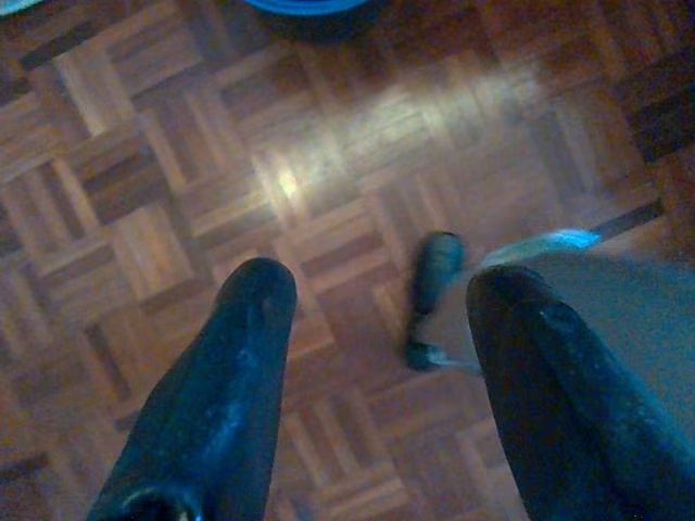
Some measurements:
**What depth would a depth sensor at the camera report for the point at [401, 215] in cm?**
Depth: 63.7 centimetres.

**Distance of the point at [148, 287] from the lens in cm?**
It's about 68.0 centimetres away.

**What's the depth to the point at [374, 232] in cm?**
I'd estimate 64.3 centimetres.

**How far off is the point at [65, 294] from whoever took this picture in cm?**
It's about 69.6 centimetres away.

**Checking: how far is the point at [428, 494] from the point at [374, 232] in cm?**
Roughly 41.2 centimetres in a straight line.

